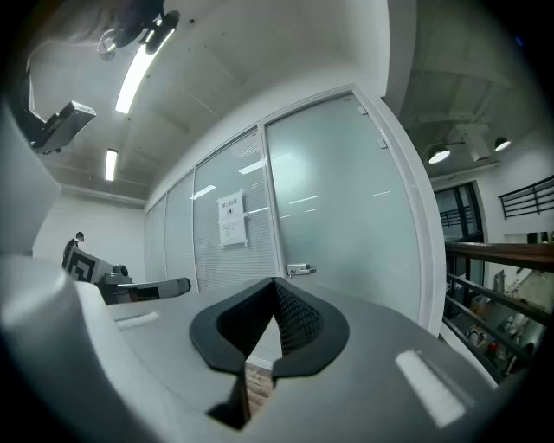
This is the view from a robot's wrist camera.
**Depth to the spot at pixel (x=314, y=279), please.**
Approximately 80.0 cm.

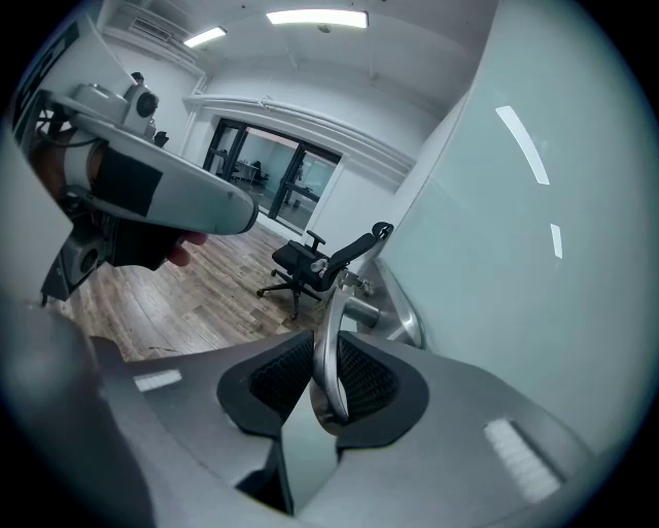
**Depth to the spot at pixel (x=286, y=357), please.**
Approximately 7.3 cm.

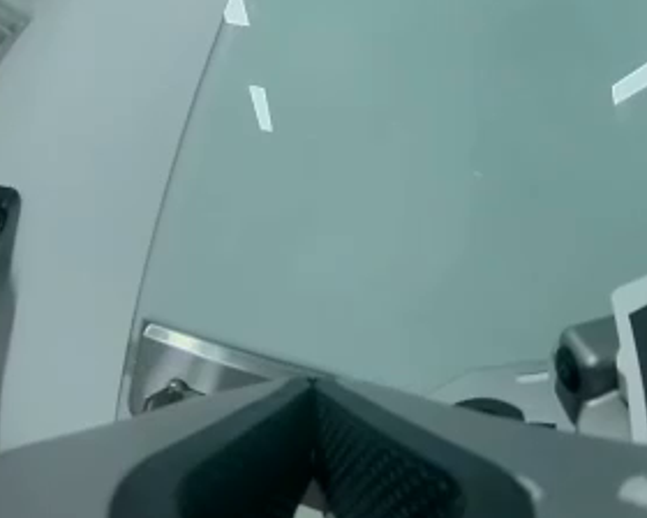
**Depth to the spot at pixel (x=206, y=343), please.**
Approximately 21.8 cm.

